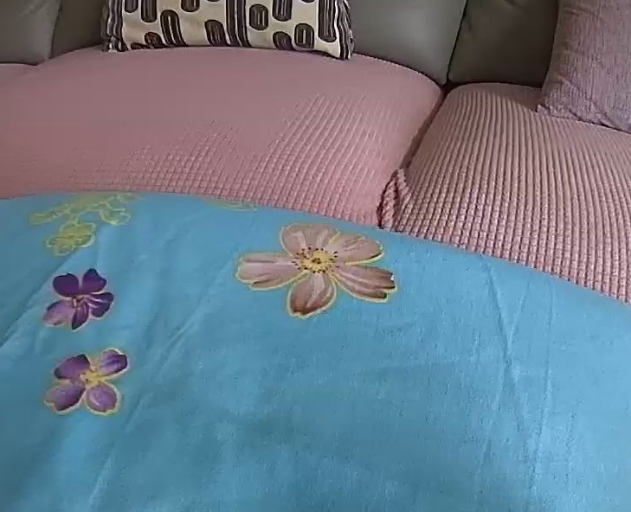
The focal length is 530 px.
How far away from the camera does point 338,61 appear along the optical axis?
2.312 feet

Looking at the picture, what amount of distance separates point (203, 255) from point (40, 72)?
60.9 centimetres

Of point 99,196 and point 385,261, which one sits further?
point 99,196

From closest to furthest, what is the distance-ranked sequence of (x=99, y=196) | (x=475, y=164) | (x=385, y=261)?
1. (x=385, y=261)
2. (x=99, y=196)
3. (x=475, y=164)

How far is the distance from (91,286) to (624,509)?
293 millimetres

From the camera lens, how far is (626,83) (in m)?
0.567

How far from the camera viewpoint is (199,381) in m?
0.230

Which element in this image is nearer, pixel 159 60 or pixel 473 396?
pixel 473 396

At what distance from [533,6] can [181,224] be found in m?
0.689

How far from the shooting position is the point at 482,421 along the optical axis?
0.717 ft

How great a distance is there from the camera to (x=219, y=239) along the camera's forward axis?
0.317 m

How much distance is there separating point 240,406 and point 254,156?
271 mm

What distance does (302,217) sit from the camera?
34.1cm

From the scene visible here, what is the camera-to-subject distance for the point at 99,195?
366 mm

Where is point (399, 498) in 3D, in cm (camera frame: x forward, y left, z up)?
(18.7, -3.2, -9.3)

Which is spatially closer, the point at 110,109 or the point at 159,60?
the point at 110,109

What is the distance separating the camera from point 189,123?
1.607 ft

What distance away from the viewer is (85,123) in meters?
0.505

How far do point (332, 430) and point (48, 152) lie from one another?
415mm

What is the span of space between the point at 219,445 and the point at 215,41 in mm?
649

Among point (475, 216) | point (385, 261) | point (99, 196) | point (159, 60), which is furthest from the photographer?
point (159, 60)

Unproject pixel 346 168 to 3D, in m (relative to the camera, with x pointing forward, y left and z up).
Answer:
(0.457, -0.026, 0.077)

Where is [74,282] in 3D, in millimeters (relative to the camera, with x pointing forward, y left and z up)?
(283, 136, -7)
